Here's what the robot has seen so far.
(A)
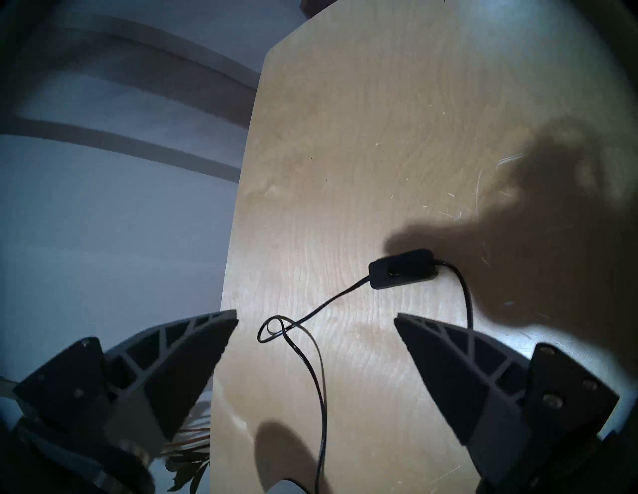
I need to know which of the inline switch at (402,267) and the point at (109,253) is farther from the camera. point at (109,253)
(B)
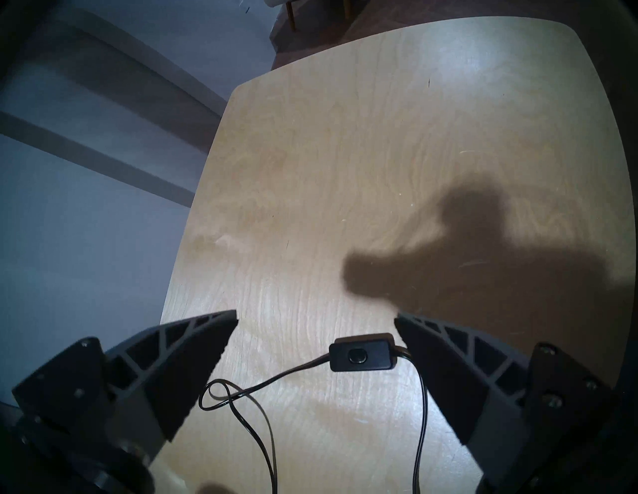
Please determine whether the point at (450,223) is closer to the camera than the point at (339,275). yes
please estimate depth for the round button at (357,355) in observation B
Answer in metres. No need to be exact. 0.21
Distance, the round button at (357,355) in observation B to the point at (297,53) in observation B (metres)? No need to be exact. 2.27
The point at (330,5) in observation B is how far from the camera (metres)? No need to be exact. 1.74
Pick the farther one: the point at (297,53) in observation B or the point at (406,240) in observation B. point at (297,53) in observation B
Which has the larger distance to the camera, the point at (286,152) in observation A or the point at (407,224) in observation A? point at (286,152) in observation A
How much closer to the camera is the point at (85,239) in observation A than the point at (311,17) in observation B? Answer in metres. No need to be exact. 0.81
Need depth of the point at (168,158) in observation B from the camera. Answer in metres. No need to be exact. 1.51
